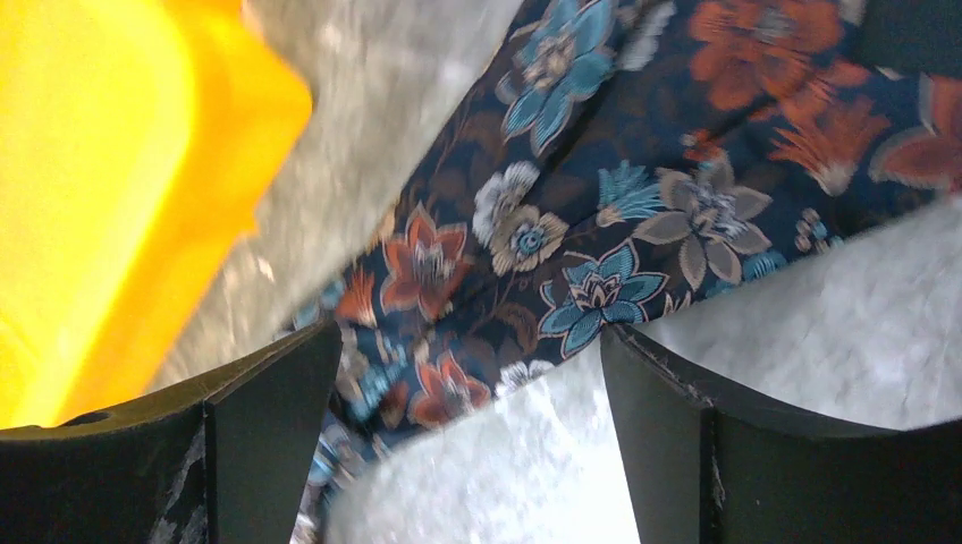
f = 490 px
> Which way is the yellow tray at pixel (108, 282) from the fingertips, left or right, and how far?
left by 9.9 cm
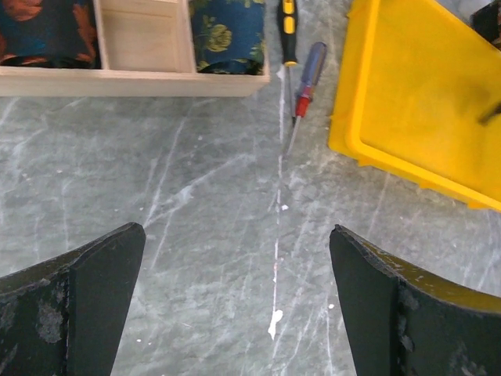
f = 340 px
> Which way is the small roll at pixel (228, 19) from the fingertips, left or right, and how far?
left by 1.3 cm
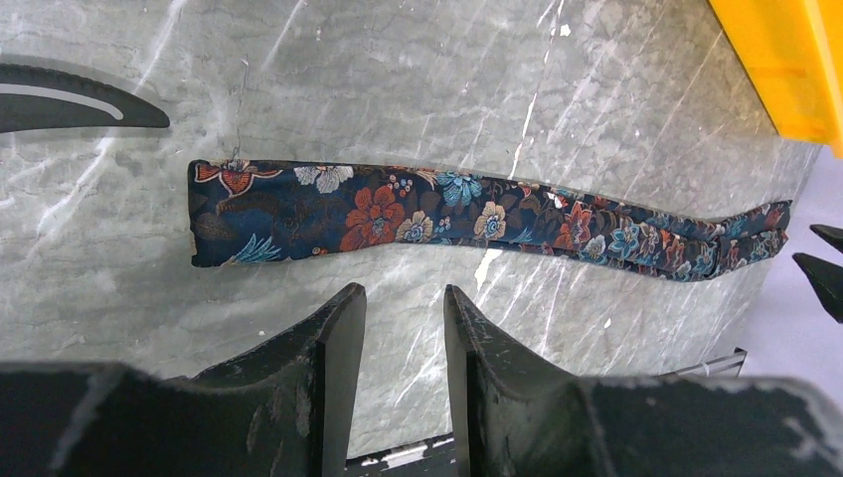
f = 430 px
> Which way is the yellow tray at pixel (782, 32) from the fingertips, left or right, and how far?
right by 25.4 cm
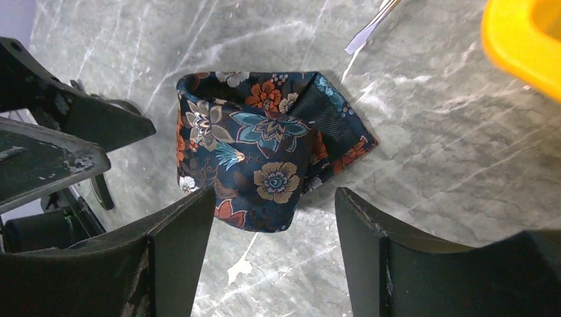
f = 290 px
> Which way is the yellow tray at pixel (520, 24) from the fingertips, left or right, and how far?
right by 7.5 cm
